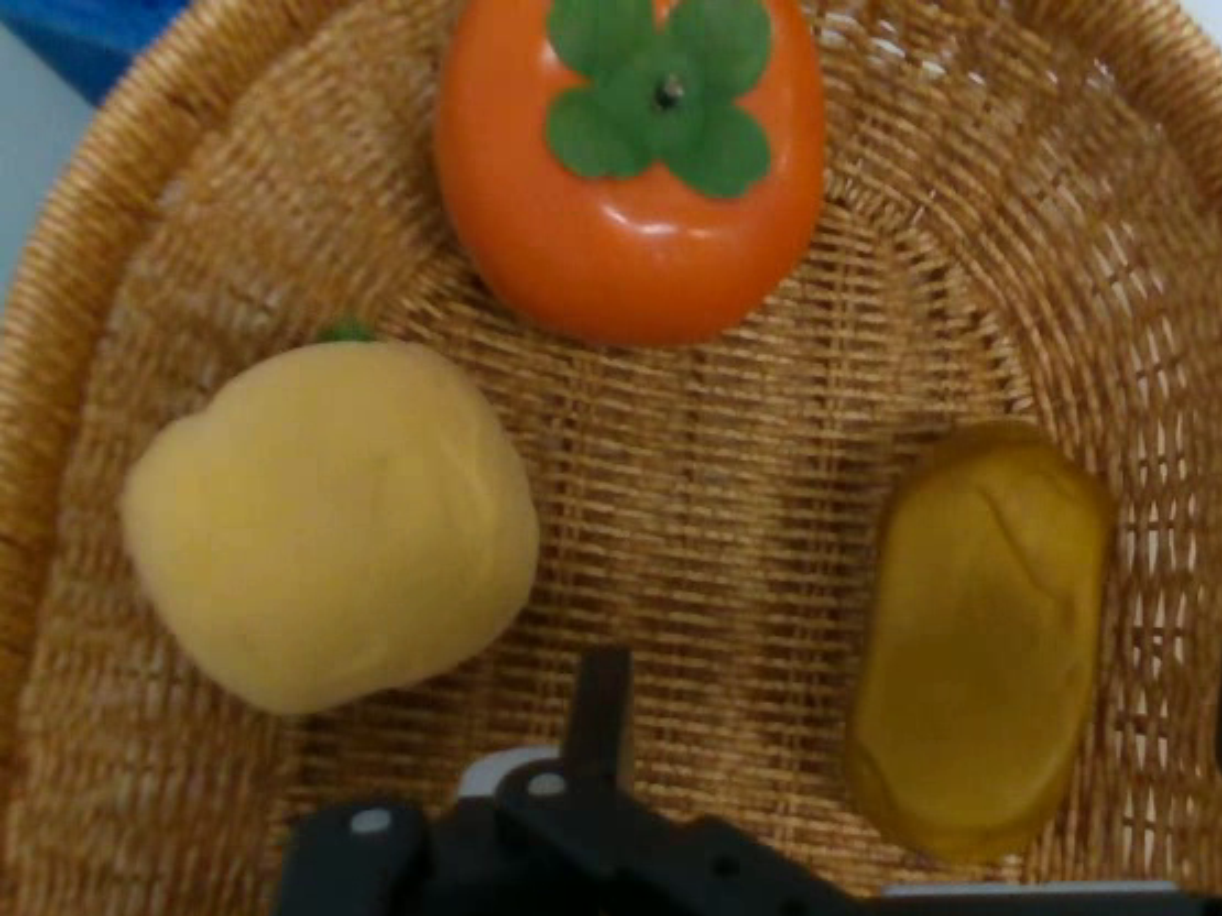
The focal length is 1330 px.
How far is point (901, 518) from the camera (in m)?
0.266
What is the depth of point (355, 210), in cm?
32.5
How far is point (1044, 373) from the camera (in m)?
0.316
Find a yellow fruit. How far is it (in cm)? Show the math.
Pixel: (333, 520)
Opposite edges: (161, 621), (506, 433)
Span in pixels = sqrt((506 - 161)^2 + (621 - 433)^2) = 393 px
True span: about 7.6 cm
Distance = focal length * true span / span in pixels = 1330 * 7.6 / 393 = 25.7 cm
